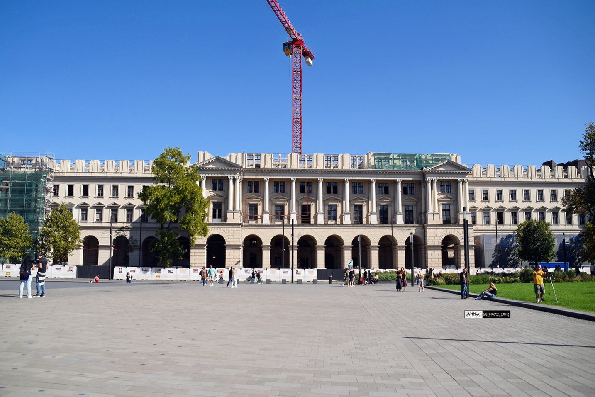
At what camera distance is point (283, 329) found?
42.8 feet

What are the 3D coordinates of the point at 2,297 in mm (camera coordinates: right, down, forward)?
(-13301, 4450, 20604)

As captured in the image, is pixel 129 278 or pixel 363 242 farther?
pixel 363 242

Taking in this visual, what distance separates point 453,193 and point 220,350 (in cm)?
6721

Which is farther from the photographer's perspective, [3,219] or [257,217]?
[257,217]

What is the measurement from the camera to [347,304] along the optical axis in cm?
2224

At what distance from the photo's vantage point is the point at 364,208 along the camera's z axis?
7223 cm

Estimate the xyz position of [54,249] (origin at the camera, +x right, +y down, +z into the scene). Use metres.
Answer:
(-31.00, 6.58, 58.59)

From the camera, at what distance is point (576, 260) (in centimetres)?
6961

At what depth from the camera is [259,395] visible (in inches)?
254

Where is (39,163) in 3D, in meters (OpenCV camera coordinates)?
(-37.30, -5.10, 66.18)

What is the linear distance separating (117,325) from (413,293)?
2212 centimetres

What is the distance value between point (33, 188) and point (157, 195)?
70.1ft

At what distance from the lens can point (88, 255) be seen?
68847 millimetres

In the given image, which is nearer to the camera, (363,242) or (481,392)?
(481,392)

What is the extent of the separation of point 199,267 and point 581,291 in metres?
47.4

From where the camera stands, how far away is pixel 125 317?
48.5 ft

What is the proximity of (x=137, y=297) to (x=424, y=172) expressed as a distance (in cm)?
5503

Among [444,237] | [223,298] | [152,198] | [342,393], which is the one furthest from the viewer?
[444,237]

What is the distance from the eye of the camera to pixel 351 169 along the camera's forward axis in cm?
7064

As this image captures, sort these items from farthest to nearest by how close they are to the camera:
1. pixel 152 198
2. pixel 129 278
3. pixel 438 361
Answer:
pixel 152 198 > pixel 129 278 > pixel 438 361

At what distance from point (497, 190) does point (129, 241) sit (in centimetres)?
5705

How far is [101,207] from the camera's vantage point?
223ft
